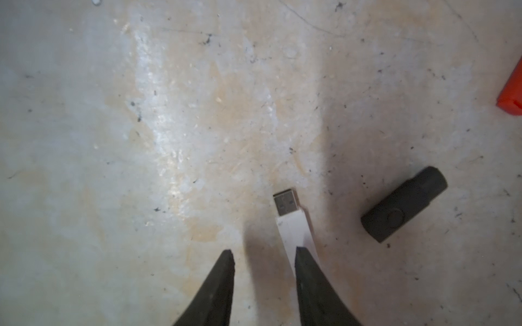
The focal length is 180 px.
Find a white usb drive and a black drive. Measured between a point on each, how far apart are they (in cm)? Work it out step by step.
White usb drive: at (293, 228), depth ~ 11.1 cm
Black drive: at (403, 203), depth ~ 11.0 cm
Offset across the image ~ 6.8 cm
Depth offset = 11.1 - 11.0 = 0.1 cm
Total distance = sqrt(offset across the image**2 + depth offset**2) = sqrt(6.8**2 + 0.1**2) = 6.8 cm
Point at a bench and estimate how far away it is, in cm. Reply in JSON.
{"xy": [140, 141], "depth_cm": 10.1}
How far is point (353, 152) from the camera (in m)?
0.112
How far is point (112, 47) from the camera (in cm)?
9.3
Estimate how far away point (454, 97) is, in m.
0.110
